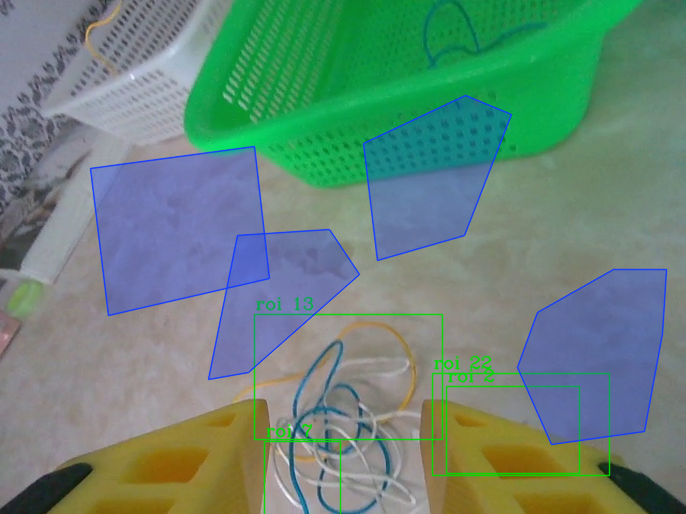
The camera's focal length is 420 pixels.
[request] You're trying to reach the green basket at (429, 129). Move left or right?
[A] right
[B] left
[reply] [A] right
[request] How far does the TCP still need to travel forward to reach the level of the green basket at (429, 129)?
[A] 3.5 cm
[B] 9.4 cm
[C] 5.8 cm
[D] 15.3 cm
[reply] [D] 15.3 cm
